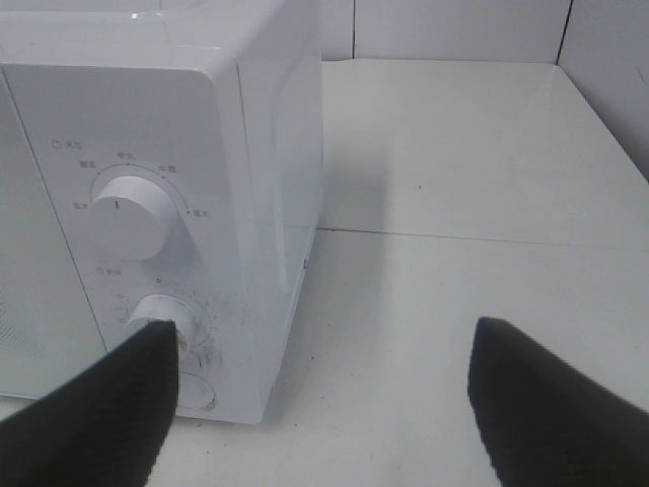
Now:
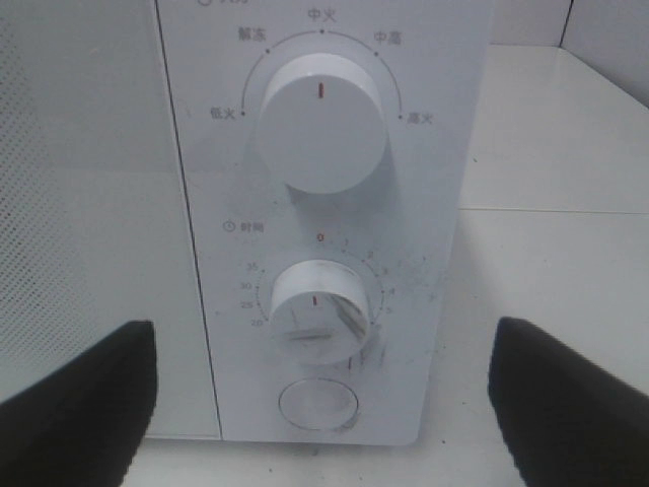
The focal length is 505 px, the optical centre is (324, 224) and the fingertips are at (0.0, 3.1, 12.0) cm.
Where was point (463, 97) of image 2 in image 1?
[224, 200]
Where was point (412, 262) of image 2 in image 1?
[222, 299]
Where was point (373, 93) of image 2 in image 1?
[153, 204]
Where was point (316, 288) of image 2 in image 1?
[149, 315]
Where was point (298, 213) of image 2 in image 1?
[140, 265]
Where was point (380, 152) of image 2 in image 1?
[162, 239]
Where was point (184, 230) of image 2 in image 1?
[73, 271]
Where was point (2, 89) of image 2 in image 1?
out of view
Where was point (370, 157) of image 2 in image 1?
[156, 241]
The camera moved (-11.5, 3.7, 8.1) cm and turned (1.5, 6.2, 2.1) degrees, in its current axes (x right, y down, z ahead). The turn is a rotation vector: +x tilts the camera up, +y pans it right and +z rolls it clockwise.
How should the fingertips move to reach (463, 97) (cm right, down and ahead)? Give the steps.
Same point in image 1: (224, 200)
Lens distortion: small
Without the rotation = (224, 200) rotated by (-1.5, -6.2, -2.1) degrees = (165, 218)
Parallax in x = 165 - 463 = -298 px
Pixels from centre = 165 - 324 = -159 px
Depth = (focal length · move right - pixels from centre · move ahead) / parallax = (505 · (-11.5) - (-159) · 8.1) / (-298) = (-5807.5 - (-1287.9)) / (-298) = -4519.6 / (-298) = 15.2 cm
Right of the camera = (x - centre x) · depth / focal length = (463 - 324) · 15.2 / 505 = 4.2 cm
Down from the camera = (y - centre y) · depth / focal length = (97 - 224) · 15.2 / 505 = -3.8 cm
Offset = (right, down, depth) - fingertips = (4.2, -3.8, 15.2) - (0.0, 3.1, 12.0) = (4.2, -6.9, 3.2) cm
Between the fingers? no
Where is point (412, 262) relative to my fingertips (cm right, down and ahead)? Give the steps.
Same point in image 1: (222, 299)
Lens distortion: small
Without the rotation = (222, 299) rotated by (-1.5, -6.2, -2.1) degrees = (166, 320)
Parallax in x = 166 - 412 = -246 px
Pixels from centre = 166 - 324 = -158 px
Depth = (focal length · move right - pixels from centre · move ahead) / parallax = (505 · (-11.5) - (-158) · 8.1) / (-246) = (-5807.5 - (-1279.8)) / (-246) = -4527.7 / (-246) = 18.4 cm
Right of the camera = (x - centre x) · depth / focal length = (412 - 324) · 18.4 / 505 = 3.2 cm
Down from the camera = (y - centre y) · depth / focal length = (262 - 224) · 18.4 / 505 = 1.4 cm
Offset = (right, down, depth) - fingertips = (3.2, 1.4, 18.4) - (0.0, 3.1, 12.0) = (3.2, -1.7, 6.4) cm
Between the fingers? no
